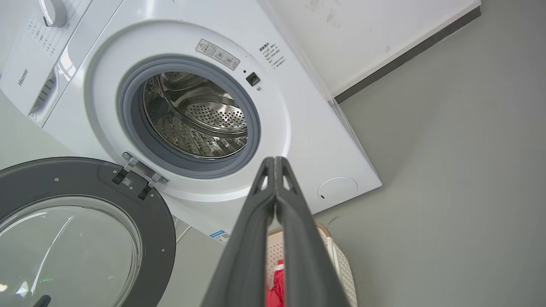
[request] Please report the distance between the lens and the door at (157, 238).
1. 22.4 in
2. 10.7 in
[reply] 1.
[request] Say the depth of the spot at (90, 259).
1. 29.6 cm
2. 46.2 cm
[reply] 2.
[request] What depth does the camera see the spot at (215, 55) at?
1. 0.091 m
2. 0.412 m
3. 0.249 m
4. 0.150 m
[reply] 2.
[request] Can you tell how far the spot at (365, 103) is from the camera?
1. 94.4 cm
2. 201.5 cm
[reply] 1.
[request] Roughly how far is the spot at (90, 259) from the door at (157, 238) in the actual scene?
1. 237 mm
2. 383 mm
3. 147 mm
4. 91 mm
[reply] 3.
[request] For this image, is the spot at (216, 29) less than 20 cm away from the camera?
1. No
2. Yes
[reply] 1.
